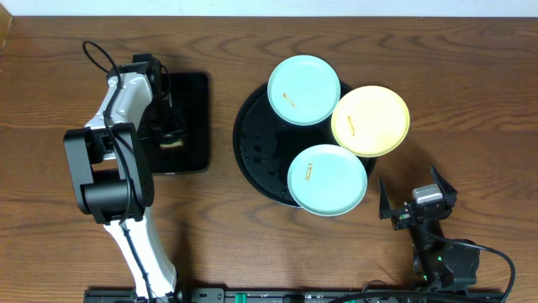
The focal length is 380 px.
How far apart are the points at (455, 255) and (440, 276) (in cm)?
5.6
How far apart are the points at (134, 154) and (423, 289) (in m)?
0.51
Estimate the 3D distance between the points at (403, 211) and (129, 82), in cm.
53.1
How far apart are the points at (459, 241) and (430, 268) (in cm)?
8.7
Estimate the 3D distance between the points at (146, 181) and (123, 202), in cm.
4.5
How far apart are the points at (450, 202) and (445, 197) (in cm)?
1.6
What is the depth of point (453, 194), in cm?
68.6
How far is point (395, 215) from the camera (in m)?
0.69
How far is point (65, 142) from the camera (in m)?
0.52
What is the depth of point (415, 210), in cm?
69.0
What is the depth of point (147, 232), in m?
0.61
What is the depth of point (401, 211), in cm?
69.5
